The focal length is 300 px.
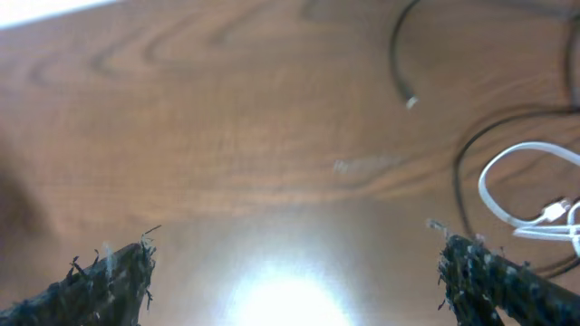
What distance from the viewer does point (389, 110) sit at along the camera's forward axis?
372 millimetres

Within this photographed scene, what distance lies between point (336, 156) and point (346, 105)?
0.067 meters

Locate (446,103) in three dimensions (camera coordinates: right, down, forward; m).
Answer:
(0.196, -0.072, 0.361)

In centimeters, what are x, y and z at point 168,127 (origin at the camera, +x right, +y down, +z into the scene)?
(-17.2, -5.0, 42.4)

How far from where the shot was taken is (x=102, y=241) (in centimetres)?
43.1

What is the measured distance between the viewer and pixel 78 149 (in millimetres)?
448

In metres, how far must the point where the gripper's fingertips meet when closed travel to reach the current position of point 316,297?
0.313

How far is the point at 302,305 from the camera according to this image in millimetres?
375

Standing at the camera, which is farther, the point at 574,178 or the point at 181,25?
the point at 181,25

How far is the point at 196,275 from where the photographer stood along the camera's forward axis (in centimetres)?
40.3

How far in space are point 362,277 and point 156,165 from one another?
12.64 inches

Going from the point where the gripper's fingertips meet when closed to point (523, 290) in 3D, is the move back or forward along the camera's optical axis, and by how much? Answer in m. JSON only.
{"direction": "back", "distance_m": 0.029}

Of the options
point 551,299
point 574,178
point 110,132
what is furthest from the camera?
point 110,132

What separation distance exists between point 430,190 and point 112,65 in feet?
1.599

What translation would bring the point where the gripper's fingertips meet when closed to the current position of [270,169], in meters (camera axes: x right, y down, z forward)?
(-0.022, -0.024, 0.299)

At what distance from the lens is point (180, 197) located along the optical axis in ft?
1.358

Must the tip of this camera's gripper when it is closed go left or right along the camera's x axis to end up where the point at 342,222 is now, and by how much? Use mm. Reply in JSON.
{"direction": "right", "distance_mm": 70}

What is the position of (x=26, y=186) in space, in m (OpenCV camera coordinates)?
(-0.412, 0.039, 0.460)

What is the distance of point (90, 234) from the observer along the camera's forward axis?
0.435 metres

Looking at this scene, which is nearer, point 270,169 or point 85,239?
point 270,169

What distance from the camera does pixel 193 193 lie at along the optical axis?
1.348 ft

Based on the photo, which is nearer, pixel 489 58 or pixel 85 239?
pixel 489 58

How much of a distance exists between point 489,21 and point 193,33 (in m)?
0.393

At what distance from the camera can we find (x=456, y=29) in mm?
364

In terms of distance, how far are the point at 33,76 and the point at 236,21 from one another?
0.348 meters

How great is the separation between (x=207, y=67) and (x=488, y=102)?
1.207 feet

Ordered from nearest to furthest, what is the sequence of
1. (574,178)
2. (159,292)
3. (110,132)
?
(574,178), (159,292), (110,132)
